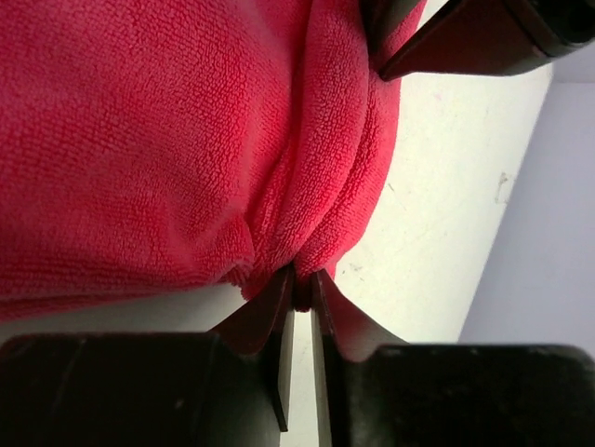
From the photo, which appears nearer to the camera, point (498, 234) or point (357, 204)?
point (357, 204)

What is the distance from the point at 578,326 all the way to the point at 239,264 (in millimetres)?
590

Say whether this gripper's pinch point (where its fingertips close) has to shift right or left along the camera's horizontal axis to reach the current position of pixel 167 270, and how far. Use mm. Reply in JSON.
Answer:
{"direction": "left", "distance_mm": 37}

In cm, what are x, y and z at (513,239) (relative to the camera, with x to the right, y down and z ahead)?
(34.6, 1.7, 60.2)

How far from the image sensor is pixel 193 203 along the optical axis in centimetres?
10.8

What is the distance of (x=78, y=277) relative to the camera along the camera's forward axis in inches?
3.32

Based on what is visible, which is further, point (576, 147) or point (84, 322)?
point (576, 147)

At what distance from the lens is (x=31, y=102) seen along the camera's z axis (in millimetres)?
72

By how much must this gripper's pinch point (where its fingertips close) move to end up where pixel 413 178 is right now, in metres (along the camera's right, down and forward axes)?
(0.081, -0.055, 0.119)

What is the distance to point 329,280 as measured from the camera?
12.3cm

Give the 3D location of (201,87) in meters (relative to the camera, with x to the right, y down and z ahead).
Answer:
(-0.028, -0.039, 0.100)

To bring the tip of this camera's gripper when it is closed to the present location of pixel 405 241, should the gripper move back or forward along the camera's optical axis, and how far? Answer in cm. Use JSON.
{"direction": "forward", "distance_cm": 13.9}

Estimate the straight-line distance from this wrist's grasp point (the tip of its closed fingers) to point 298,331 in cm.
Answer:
6.4

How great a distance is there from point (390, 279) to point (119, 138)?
0.766ft

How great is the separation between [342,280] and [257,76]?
0.142m

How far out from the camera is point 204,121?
0.337 ft

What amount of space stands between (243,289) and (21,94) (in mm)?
88

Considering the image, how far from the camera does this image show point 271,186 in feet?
0.414

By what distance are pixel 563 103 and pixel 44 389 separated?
81.0 cm

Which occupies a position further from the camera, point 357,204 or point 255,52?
point 357,204

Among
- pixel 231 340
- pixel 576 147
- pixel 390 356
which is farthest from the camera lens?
pixel 576 147

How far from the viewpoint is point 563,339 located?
0.525 meters

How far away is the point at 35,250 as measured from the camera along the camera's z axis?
7.7 centimetres

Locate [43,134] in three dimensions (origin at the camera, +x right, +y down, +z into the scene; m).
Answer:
(-0.053, -0.019, 0.073)

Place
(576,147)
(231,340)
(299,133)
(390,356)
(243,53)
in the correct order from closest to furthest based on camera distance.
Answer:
(390,356) → (231,340) → (243,53) → (299,133) → (576,147)

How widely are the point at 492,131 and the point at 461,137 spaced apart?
107 millimetres

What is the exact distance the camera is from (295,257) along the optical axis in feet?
0.433
